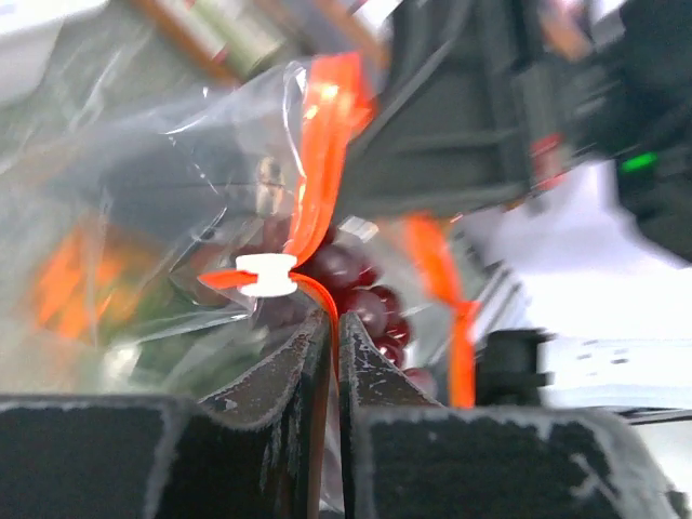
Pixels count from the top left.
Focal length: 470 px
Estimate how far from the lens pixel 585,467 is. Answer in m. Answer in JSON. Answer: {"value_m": 0.031}
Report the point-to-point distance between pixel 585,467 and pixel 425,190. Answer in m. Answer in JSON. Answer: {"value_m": 0.150}
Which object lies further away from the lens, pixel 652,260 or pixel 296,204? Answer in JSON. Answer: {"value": "pixel 652,260"}
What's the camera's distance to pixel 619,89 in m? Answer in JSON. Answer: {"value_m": 0.225}
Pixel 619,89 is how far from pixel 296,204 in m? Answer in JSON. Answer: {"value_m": 0.175}
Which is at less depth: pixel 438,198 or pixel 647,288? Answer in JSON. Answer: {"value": "pixel 438,198"}
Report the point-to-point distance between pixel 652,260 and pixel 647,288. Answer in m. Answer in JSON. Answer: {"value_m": 0.047}
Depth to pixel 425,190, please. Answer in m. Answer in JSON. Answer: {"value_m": 0.175}
